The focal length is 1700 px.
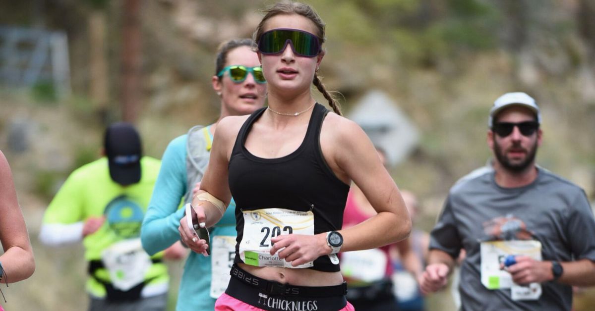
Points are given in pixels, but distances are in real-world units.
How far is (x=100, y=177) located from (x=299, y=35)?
652 cm

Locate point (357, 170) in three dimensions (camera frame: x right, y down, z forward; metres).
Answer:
(0.22, 0.06, 6.32)

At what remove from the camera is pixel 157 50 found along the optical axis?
37187mm

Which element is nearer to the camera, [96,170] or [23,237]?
[23,237]

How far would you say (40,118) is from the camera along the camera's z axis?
105 ft

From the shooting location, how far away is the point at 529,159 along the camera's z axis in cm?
1014

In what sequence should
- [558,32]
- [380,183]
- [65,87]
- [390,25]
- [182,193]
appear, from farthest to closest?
[558,32] > [390,25] > [65,87] > [182,193] > [380,183]

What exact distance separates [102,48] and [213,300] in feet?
91.7

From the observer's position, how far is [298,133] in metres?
6.48

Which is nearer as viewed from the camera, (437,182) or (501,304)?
(501,304)

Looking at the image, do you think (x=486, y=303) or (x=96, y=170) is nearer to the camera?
(x=486, y=303)

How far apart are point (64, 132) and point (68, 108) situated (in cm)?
135

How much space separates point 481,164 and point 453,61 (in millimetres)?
4223

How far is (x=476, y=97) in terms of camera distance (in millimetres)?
43937

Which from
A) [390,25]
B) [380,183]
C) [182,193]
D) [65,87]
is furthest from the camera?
[390,25]

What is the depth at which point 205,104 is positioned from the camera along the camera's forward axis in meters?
36.8

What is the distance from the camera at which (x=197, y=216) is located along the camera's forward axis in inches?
256

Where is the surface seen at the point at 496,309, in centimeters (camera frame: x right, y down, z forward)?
(116, 90, 990)

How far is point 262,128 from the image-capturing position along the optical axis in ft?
21.9

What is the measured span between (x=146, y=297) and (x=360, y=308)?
88.9 inches

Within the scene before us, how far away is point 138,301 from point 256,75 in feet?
13.3

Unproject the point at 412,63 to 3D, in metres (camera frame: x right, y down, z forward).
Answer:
(2.94, -2.36, 43.31)

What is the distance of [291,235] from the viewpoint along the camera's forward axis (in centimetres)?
595
